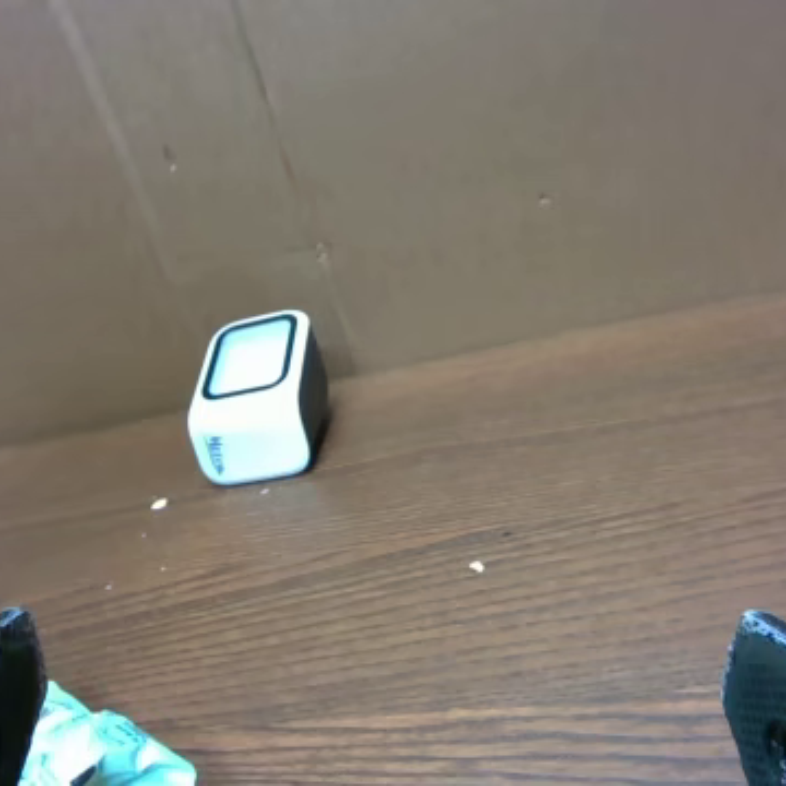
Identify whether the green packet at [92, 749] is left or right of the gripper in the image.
The green packet at [92, 749]? left.
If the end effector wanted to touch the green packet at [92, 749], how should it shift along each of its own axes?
Go 11.4 cm to the left, 17.4 cm down and 12.1 cm forward.
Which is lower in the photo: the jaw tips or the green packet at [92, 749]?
In the photo, the green packet at [92, 749] appears lower than the jaw tips.
